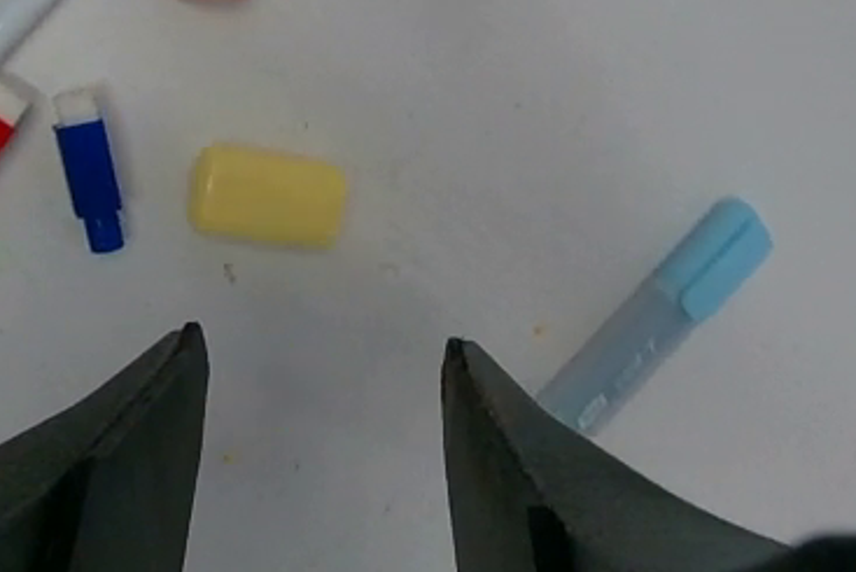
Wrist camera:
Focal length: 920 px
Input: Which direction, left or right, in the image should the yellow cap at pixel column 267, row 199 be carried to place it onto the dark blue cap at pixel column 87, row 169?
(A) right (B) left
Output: B
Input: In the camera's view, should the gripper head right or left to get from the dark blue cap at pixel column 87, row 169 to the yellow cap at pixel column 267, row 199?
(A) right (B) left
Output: A
